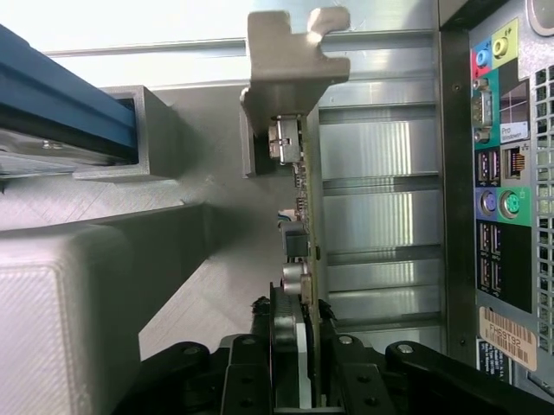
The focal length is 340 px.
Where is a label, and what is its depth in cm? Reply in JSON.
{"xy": [508, 336], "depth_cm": 15.4}
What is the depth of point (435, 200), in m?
0.188
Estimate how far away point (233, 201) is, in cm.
18.3
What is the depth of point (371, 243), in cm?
19.2
